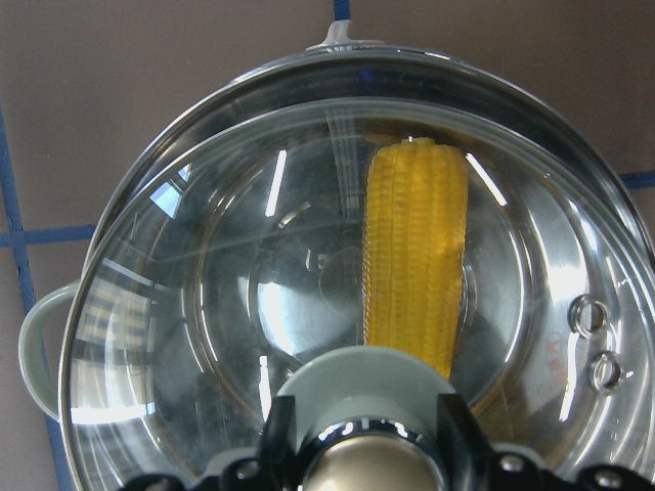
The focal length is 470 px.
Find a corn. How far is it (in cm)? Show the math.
Pixel: (417, 188)
Opposite edges: (363, 253), (461, 259)
Apparent size = sqrt((461 - 363)^2 + (259 - 253)^2) = 98 px
Physical size: about 4.9 cm
Distance = focal length * physical size / apparent size = 470 * 4.9 / 98 = 23.5 cm
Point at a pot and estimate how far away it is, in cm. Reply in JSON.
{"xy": [221, 280], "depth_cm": 26.5}
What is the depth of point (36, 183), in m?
0.32
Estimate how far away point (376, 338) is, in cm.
24.1
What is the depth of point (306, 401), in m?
0.15
